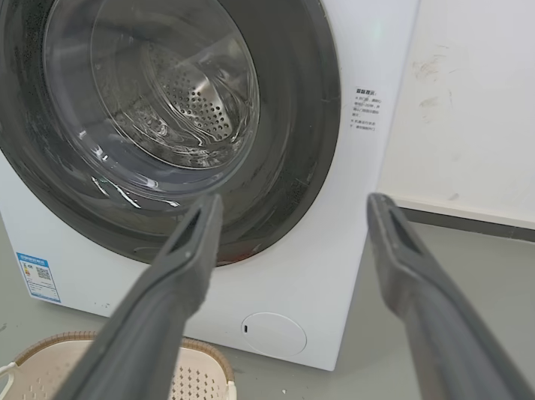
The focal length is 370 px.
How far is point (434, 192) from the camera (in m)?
1.076
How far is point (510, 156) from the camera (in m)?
0.983
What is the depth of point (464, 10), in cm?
85.7
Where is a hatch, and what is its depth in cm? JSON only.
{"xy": [274, 334], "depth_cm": 62.8}
